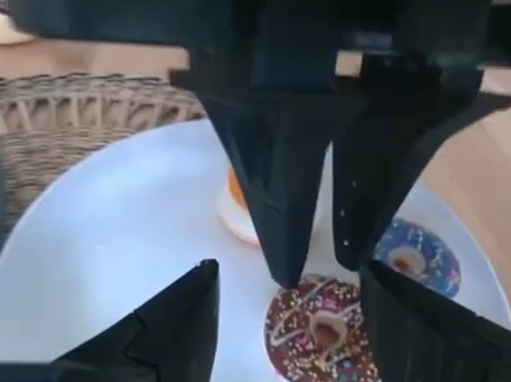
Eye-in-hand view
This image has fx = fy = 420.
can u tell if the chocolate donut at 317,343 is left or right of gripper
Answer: right
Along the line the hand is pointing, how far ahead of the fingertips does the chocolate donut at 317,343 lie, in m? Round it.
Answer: 0.03 meters
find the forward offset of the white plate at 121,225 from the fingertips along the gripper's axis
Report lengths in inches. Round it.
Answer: 3 inches
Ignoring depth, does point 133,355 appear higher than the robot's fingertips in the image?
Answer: no
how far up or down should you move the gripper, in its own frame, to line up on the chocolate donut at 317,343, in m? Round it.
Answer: down by 0.04 meters
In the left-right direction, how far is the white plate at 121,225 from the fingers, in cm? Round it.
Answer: left by 7 centimeters
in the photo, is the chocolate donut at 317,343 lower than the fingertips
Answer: yes
